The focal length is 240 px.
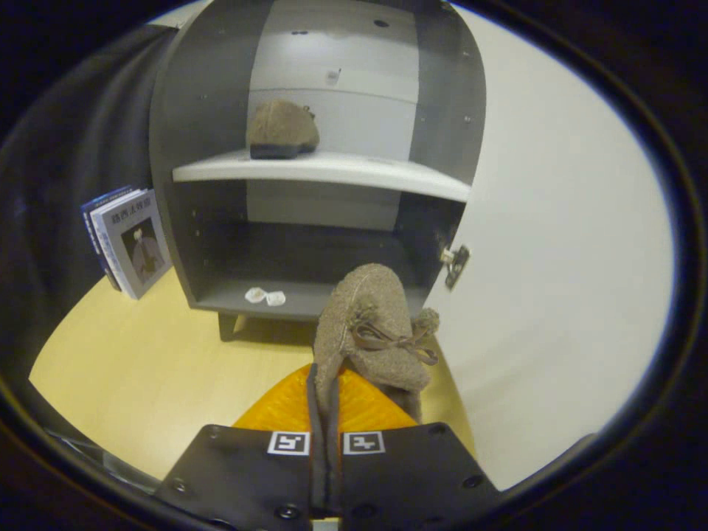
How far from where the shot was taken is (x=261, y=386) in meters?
0.306

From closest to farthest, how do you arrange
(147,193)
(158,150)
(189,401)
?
1. (158,150)
2. (189,401)
3. (147,193)

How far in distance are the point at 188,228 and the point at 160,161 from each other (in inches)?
4.34

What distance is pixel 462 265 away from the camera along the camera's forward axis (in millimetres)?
263

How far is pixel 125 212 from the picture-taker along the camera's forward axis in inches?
11.81

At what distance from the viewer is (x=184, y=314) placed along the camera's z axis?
0.387 m

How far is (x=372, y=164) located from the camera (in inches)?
11.23

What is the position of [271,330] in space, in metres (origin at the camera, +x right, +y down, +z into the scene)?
(-0.148, 0.135, 0.404)

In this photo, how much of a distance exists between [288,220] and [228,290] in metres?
0.262

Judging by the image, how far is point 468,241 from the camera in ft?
0.842

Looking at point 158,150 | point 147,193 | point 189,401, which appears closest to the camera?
point 158,150

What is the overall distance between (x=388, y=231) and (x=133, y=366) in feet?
2.080

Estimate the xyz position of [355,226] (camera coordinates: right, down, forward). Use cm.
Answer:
(0.4, -10.4, 55.7)

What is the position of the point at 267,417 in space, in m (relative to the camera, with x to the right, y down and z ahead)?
(-0.035, 0.073, 0.078)

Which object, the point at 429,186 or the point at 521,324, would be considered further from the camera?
the point at 429,186

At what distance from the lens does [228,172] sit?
0.661 ft

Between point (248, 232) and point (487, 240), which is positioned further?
point (248, 232)

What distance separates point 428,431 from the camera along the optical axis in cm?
6.3

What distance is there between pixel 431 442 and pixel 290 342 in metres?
0.371

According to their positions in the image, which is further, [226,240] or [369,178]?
[226,240]

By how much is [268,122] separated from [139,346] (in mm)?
473

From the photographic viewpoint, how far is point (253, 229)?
1.553 ft

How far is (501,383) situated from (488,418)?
0.047 m
